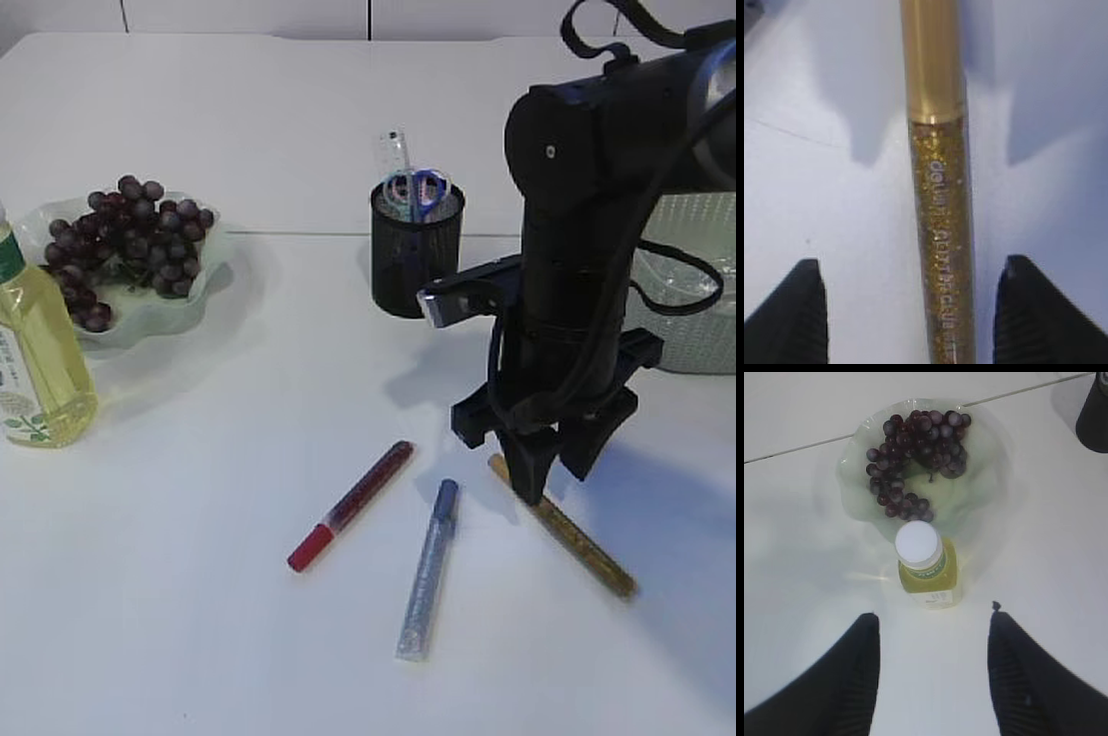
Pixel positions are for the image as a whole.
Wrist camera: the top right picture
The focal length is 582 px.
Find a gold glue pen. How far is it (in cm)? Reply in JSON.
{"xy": [936, 211], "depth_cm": 14.7}
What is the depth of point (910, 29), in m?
0.129
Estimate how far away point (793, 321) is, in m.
0.090
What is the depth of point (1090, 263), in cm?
16.8
